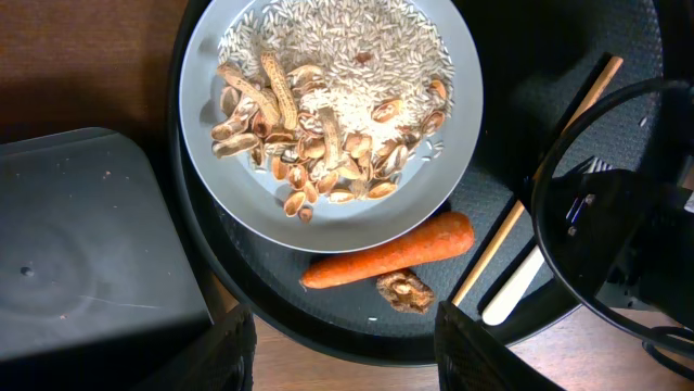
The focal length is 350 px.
Question: Suppose the planner mirrors the frame horizontally. Which side, left or right, holds the wooden chopstick at 615,61?
Answer: left

Question: Taking the gripper as zero, is the white fork at 502,304's sideways error toward the camera's right or left?
Answer: right

Question: If the photo is rotated 180 degrees, on which side of the wooden chopstick at 615,61 does the white fork at 502,304 appear, left or right?
Answer: right

